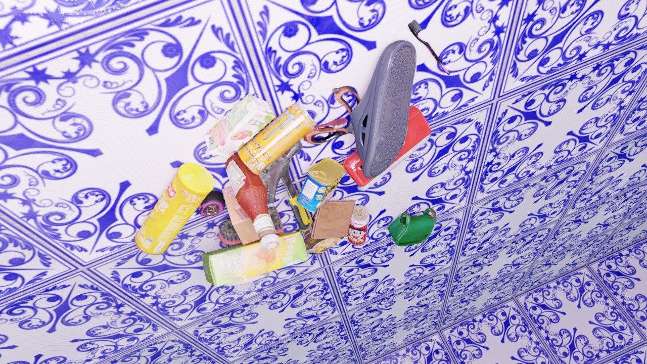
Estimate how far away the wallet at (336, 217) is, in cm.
116.7
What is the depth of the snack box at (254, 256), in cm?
105.2
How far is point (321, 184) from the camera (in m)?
0.968
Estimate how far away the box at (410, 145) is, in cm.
100.9
